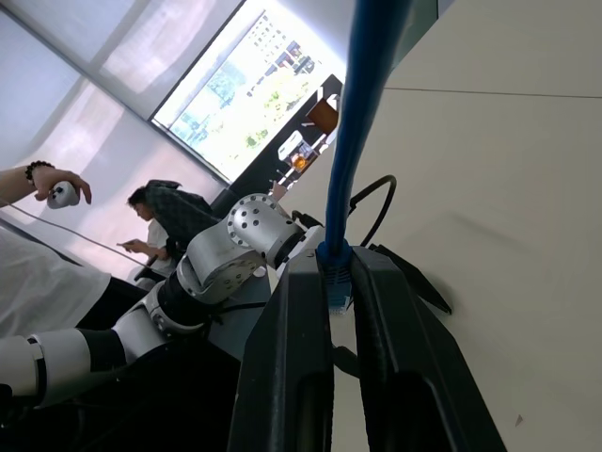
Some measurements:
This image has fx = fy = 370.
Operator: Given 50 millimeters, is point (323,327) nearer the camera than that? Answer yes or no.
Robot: No.
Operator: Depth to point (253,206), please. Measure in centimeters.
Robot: Around 34.3 centimeters.
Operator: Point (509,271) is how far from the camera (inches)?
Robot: Around 10.4 inches.
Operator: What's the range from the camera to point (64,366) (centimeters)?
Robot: Around 32.2 centimeters.
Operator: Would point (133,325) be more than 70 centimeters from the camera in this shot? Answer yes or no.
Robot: No.
